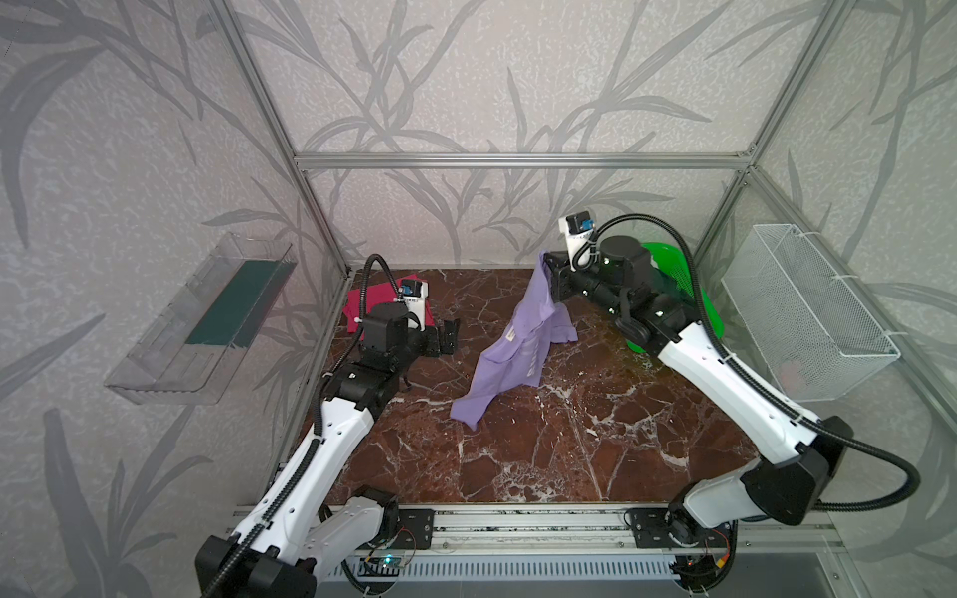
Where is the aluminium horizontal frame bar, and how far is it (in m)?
(300, 160), 0.961 m
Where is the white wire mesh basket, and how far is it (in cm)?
(809, 348), 79.1 cm
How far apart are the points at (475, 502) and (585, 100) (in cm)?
95.4
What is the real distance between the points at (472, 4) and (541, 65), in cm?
18.2
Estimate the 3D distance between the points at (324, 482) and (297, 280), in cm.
73.0
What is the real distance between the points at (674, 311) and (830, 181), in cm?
58.2
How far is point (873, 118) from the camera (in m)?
0.68
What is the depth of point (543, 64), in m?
0.82
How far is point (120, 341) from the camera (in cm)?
55.0
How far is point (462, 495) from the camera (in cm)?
79.9
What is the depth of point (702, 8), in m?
0.75
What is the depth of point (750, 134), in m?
0.93
